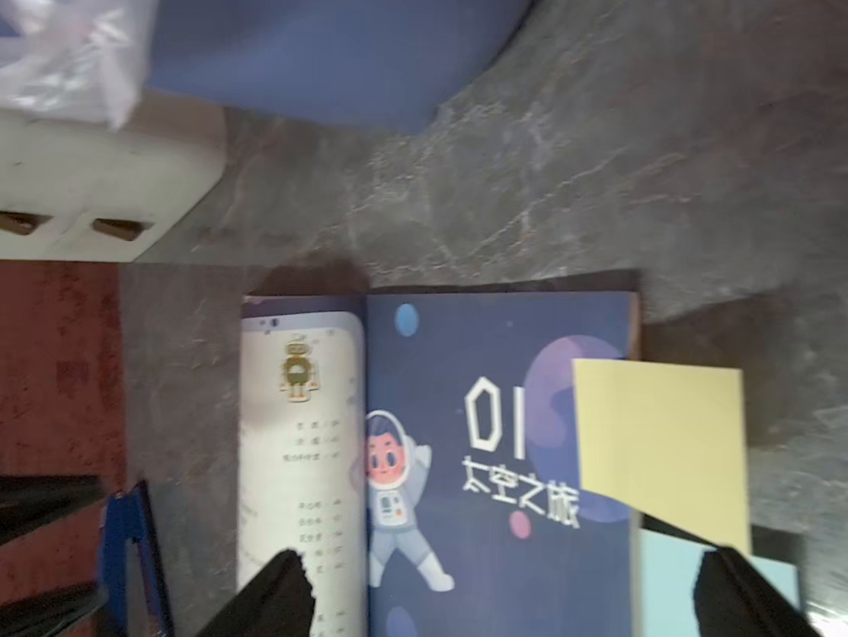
If the gripper visits the yellow sticky note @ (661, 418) and then comes home, is the homeward part of the trip rightward as seen from the wrist camera?

no

In pixel coordinates, is x of the yellow sticky note minus x of the printed page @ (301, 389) positive or negative?

positive

Would the printed page need a longer hook than the yellow sticky note to pull it in to the camera?

yes

If the book and the yellow sticky note were towed in a line straight toward the camera, would the yellow sticky note be in front?

yes

